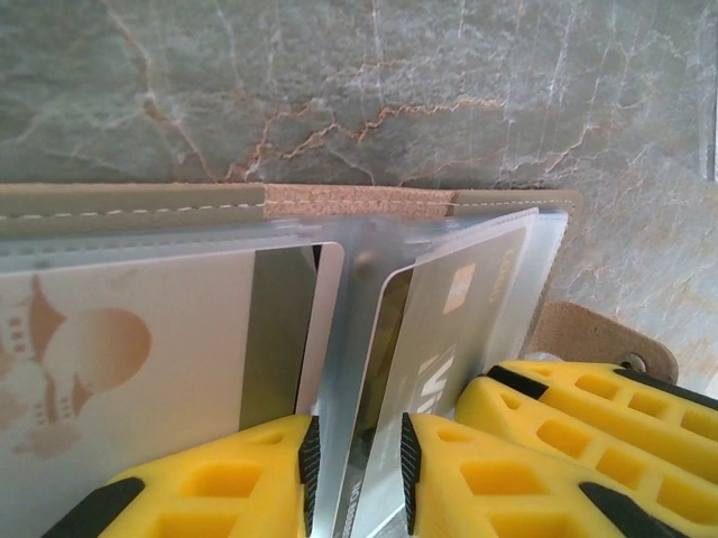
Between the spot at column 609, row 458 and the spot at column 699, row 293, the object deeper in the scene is the spot at column 699, row 293.
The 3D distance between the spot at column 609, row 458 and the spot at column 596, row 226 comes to 9 cm.
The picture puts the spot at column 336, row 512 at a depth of 10 cm.
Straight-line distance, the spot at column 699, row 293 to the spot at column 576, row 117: 26 cm.
